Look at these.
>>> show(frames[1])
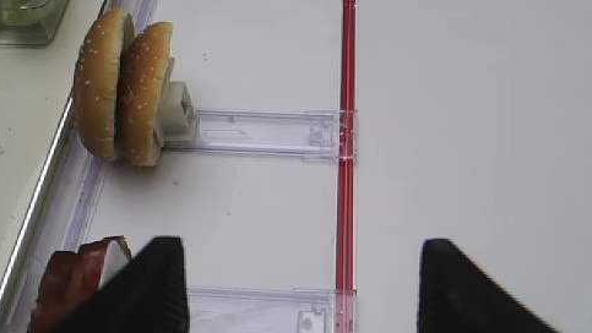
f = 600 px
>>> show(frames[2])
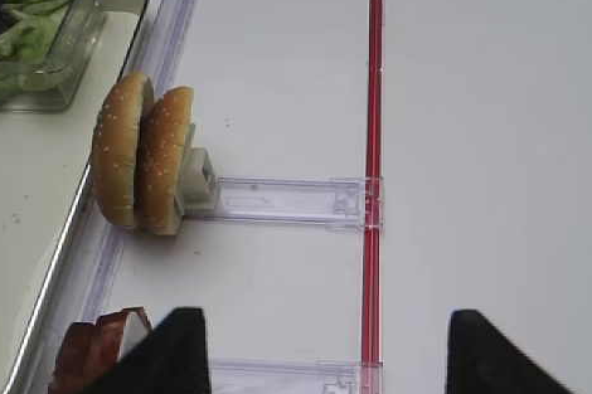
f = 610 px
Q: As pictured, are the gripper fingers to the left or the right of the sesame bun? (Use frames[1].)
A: right
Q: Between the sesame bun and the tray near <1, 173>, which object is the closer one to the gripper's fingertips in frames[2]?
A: sesame bun
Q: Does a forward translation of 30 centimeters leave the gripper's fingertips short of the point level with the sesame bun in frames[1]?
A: no
